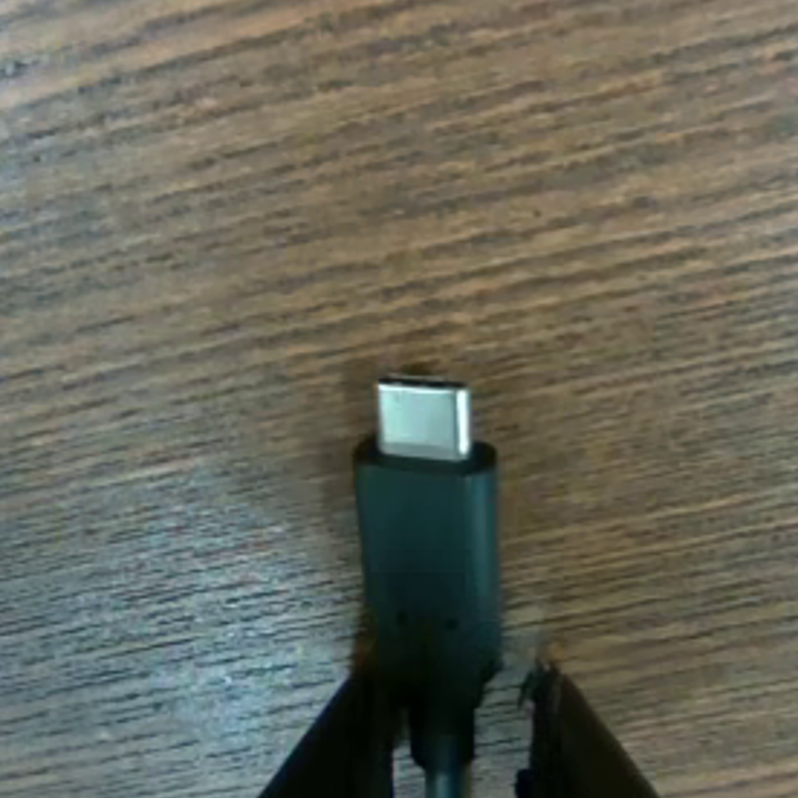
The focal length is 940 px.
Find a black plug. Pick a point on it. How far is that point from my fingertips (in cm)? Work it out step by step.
Where the fingertips would meet: at (460, 717), depth ≈ 9.5 cm
Black plug: at (423, 464), depth ≈ 8.2 cm
Forward = object depth - fingertip depth = 8.2 - 9.5 = -1.3 cm
Right of the fingertips ≈ -0.3 cm
Down from the fingertips ≈ -2.7 cm
Distance = √(forward² + right² + down²) = √((-1.3)² + (-0.3)² + (-2.7)²) = 3.0 cm
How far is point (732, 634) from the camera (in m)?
0.092
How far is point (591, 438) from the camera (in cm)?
8.4
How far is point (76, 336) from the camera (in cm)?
8.1
